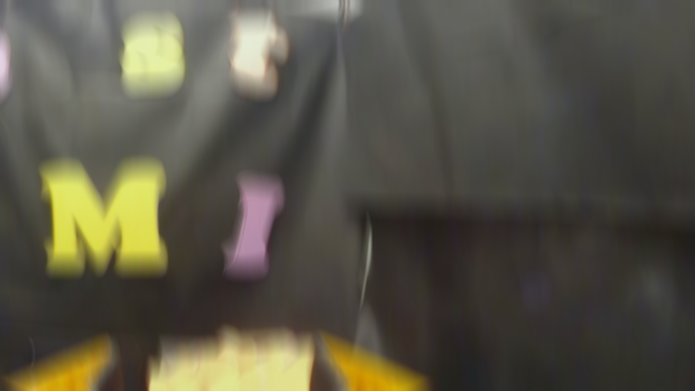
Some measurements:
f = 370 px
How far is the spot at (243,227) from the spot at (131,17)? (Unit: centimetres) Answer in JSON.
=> {"answer_cm": 84.9}
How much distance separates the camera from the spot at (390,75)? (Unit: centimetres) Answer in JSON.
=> {"answer_cm": 102.8}
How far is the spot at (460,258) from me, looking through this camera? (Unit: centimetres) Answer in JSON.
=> {"answer_cm": 87.0}
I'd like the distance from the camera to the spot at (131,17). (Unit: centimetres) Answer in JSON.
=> {"answer_cm": 88.1}
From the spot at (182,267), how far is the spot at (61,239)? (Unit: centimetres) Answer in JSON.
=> {"answer_cm": 37.8}
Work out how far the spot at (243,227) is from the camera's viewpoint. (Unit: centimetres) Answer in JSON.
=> {"answer_cm": 110.0}
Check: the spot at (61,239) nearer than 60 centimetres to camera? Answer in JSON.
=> {"answer": false}
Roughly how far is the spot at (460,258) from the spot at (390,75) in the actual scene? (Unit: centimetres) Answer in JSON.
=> {"answer_cm": 59.7}
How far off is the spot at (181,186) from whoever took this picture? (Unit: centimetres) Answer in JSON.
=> {"answer_cm": 98.7}
